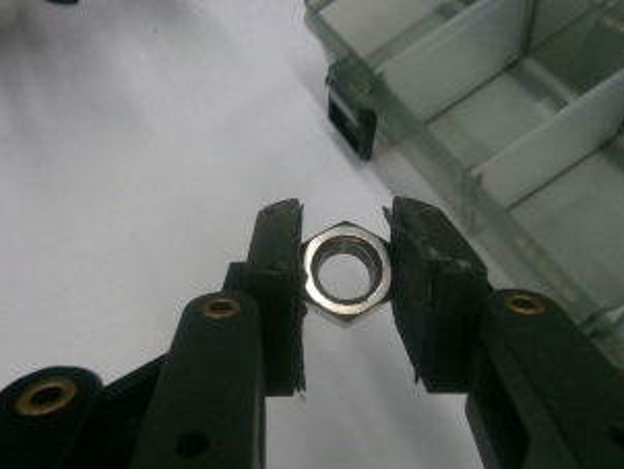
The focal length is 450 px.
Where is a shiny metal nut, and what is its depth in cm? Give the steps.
Position in the image: (346, 240)
Edges: (348, 224), (348, 323)
Size in pixels = 323 - 224 = 99 px
Physical size ≈ 2.0 cm
Distance = focal length · physical size / size in pixels = 450 · 2.0 / 99 = 9.1 cm
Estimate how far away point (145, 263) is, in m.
0.193
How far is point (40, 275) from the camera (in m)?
0.210
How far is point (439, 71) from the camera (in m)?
0.156
